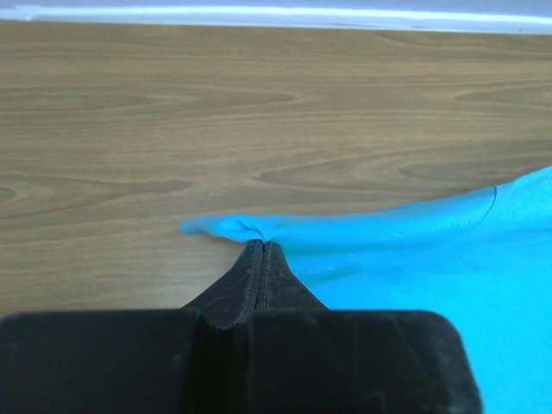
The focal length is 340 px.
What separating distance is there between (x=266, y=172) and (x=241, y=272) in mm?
179

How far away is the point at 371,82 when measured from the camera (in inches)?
11.87

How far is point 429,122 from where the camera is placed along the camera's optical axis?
0.297m

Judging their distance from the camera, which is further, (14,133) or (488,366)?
(14,133)

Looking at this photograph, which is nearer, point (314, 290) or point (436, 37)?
point (314, 290)

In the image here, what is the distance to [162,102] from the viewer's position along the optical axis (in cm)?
28.3

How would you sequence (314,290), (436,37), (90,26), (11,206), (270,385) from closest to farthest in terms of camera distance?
(270,385) → (314,290) → (11,206) → (90,26) → (436,37)

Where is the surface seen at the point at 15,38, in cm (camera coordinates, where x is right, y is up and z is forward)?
(-22.5, 14.8, 28.6)

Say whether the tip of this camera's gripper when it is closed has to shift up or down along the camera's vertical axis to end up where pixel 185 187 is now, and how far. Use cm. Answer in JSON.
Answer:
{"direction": "up", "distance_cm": 3.6}

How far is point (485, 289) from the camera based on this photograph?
247mm

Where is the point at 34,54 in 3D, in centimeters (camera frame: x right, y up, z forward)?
(-20.7, 13.3, 28.4)

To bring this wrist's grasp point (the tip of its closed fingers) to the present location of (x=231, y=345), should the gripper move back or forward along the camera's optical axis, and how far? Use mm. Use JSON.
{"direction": "back", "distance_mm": 104}

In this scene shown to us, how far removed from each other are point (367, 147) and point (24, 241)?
0.280m

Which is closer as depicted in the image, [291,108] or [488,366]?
[488,366]

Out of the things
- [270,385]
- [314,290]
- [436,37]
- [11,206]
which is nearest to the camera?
[270,385]

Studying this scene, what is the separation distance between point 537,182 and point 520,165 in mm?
39

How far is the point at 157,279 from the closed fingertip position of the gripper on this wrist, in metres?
0.137

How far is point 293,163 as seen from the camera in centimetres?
27.9

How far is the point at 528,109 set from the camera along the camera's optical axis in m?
0.308

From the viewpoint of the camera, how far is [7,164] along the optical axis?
262mm

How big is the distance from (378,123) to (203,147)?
5.96 inches

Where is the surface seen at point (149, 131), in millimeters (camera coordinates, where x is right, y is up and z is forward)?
(-106, 66, 276)

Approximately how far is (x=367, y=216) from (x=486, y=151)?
126 mm

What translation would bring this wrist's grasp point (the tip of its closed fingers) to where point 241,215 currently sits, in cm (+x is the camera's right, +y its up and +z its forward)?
(-2.2, 1.4, 11.4)

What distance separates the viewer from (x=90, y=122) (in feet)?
0.900

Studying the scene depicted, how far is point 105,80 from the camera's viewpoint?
0.283 meters

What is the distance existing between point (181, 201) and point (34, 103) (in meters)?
0.149
